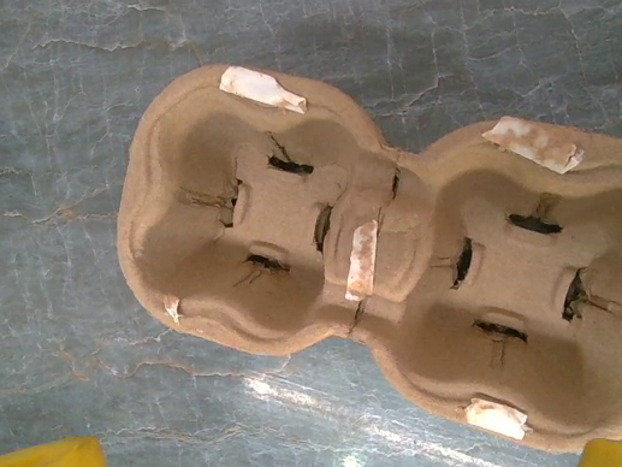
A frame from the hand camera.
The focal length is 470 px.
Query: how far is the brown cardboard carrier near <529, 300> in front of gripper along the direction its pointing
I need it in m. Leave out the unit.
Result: 0.104
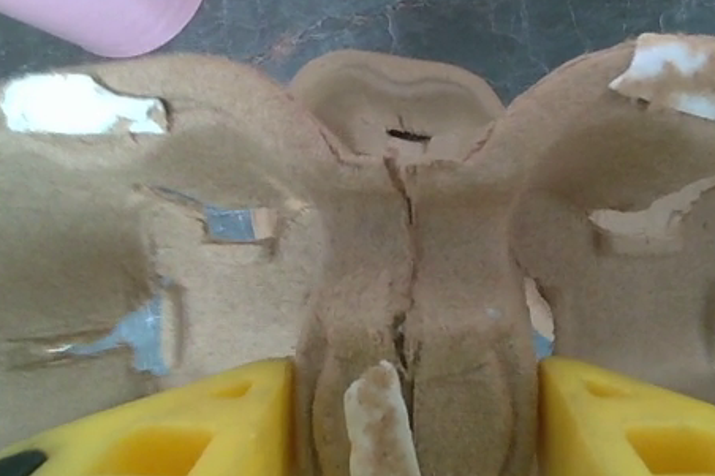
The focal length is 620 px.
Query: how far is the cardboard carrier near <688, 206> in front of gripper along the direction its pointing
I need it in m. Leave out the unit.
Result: 0.024
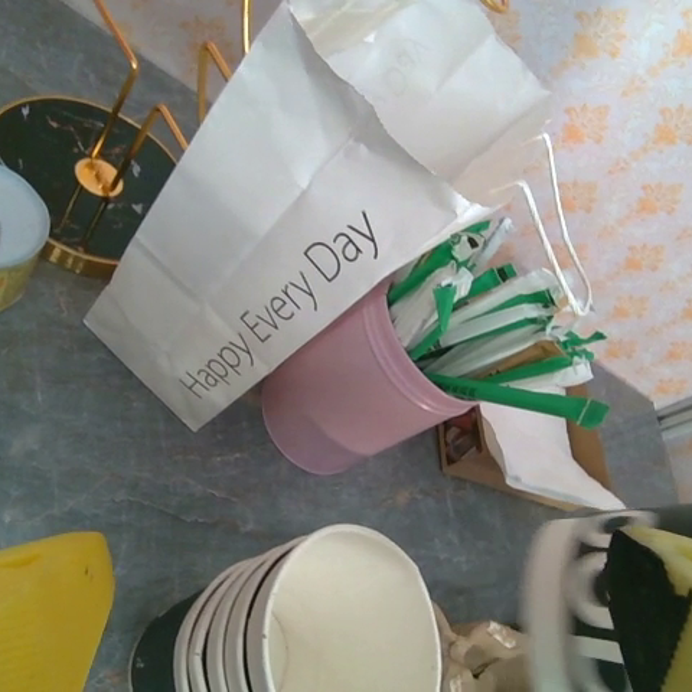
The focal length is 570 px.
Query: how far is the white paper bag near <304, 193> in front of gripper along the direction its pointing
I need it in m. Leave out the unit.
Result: 0.197
